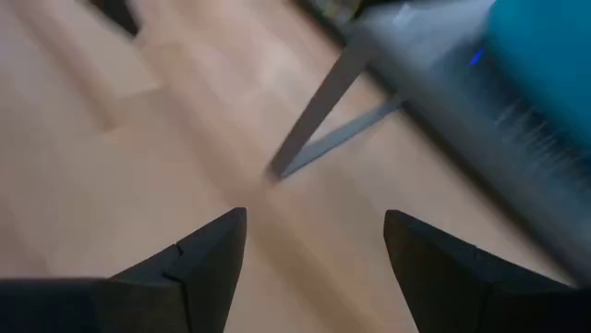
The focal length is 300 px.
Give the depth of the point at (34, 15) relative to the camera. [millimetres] Roughly 253 mm
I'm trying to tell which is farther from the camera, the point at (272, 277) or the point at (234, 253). The point at (272, 277)
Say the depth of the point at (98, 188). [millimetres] Roughly 200 mm
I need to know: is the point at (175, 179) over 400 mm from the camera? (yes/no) No
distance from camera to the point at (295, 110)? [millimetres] Roughly 307 mm
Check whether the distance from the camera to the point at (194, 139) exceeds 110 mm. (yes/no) Yes
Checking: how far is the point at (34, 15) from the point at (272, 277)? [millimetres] Roughly 291 mm
